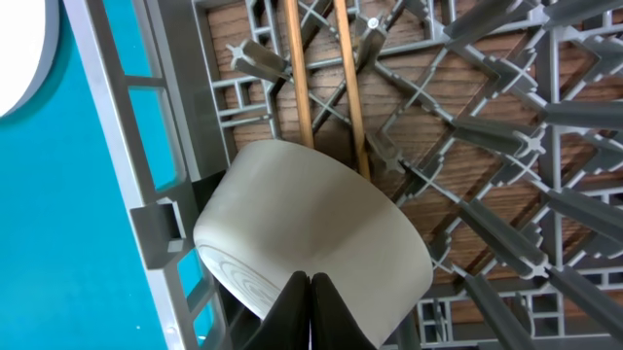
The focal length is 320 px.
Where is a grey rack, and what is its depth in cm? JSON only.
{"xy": [487, 146], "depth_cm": 14.8}
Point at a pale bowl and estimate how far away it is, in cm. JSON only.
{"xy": [321, 228], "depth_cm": 11.9}
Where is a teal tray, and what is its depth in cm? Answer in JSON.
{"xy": [68, 214], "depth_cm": 25.5}
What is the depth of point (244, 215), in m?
0.125
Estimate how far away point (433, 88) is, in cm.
19.9
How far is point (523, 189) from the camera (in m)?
0.206
